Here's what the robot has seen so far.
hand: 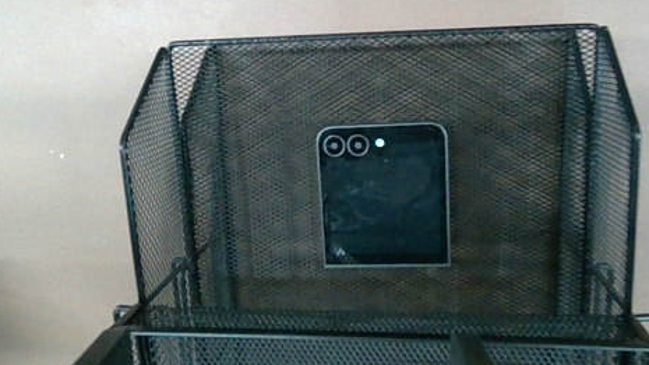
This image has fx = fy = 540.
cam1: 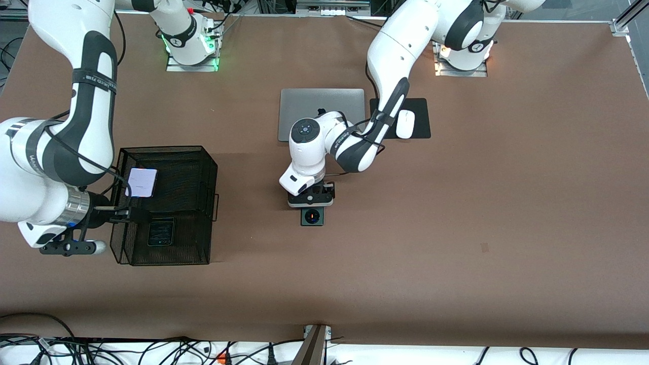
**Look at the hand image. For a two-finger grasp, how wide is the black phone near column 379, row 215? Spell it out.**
Seventy-one millimetres.

